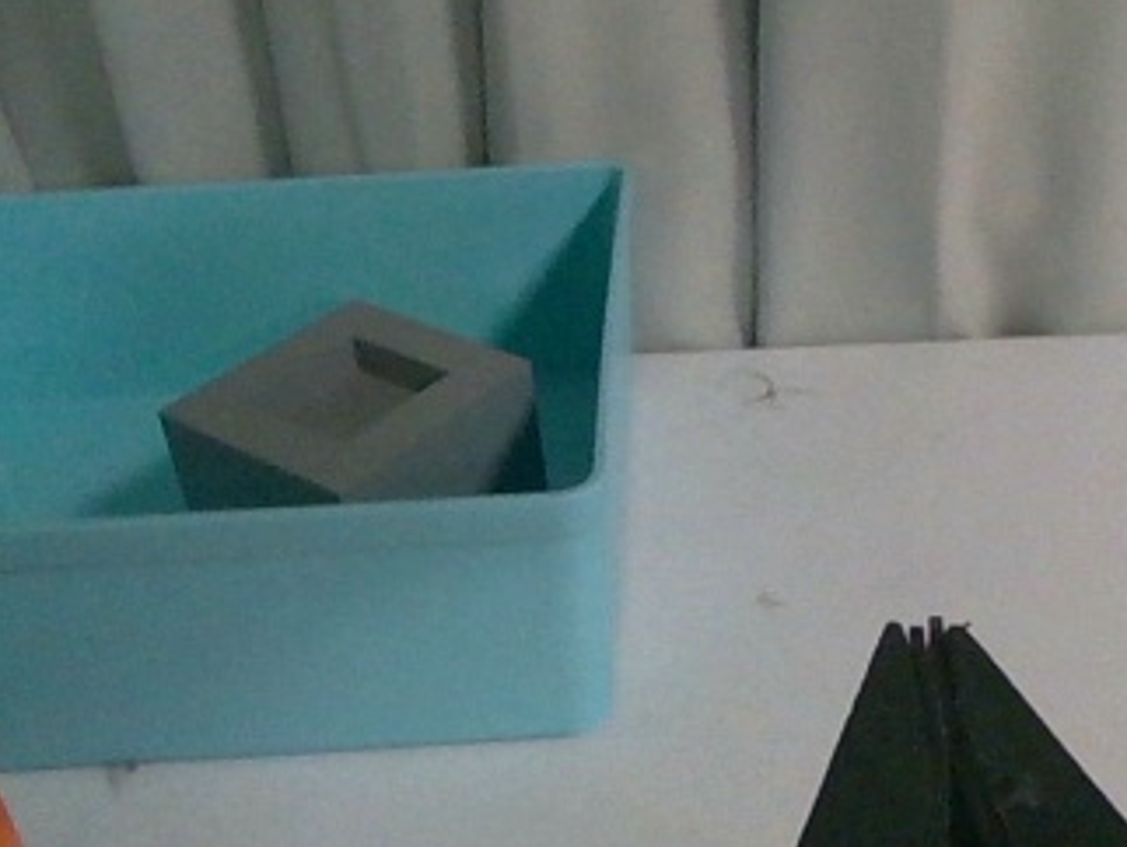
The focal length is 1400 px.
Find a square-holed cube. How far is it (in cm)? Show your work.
Position in the image: (372, 404)
Edges: (162, 414), (532, 393)
Apparent size = sqrt((532 - 162)^2 + (414 - 393)^2) = 371 px
Real size ≈ 12.2 cm
Distance from the camera = focal length * real size / apparent size = 1400 * 12.2 / 371 = 46.0 cm
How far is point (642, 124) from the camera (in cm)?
58.5
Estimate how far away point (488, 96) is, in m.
0.576
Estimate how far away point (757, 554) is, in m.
0.521
